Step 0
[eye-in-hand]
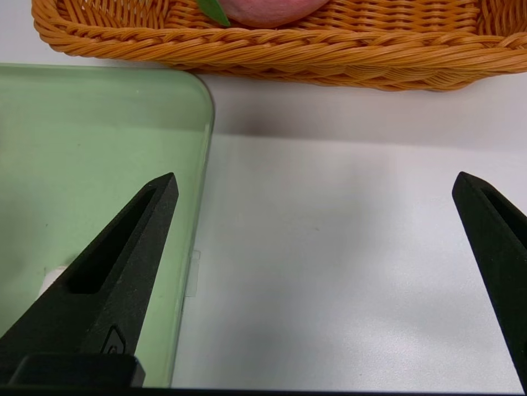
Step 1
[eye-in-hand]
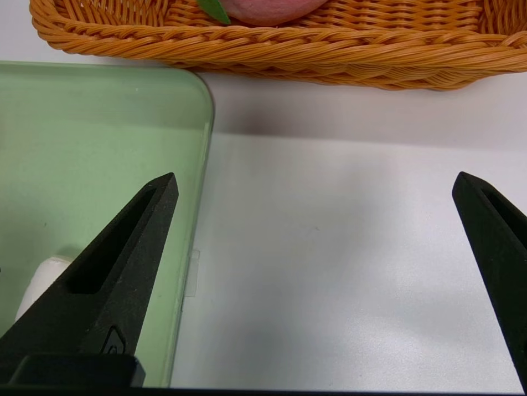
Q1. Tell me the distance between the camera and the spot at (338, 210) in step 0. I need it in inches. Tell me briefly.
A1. It's about 9.4 inches away.

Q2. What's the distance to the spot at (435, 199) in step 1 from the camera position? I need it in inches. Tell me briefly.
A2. About 8.9 inches.

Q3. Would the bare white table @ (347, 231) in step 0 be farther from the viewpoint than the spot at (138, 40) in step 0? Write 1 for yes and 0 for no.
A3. 1

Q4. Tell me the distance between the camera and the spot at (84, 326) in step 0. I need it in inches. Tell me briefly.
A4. 2.6 inches or so.

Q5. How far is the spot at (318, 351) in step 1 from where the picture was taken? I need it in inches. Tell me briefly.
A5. Its depth is about 8.7 inches.

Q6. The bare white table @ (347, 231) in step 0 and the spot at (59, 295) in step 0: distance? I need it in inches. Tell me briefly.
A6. roughly 7.4 inches

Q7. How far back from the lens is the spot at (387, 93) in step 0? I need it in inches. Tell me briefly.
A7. 9.8 inches from the camera.

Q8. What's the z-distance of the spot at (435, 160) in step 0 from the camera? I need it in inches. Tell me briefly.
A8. Depth: 9.2 inches.

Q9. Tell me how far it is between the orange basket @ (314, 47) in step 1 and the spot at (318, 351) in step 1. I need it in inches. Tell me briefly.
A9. Just about 6.8 inches.

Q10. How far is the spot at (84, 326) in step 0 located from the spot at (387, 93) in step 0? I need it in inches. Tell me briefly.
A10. ~9.4 inches

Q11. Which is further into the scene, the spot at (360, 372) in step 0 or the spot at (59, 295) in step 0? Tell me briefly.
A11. The spot at (360, 372) in step 0.

